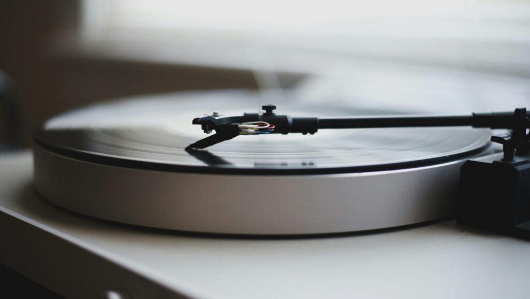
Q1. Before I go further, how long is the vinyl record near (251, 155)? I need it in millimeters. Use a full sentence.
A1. Physically, the vinyl record near (251, 155) is about 299 mm in length.

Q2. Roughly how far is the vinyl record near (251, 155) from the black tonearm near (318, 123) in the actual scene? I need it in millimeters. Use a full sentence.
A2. The Euclidean distance from the vinyl record near (251, 155) to the black tonearm near (318, 123) measures 51 mm.

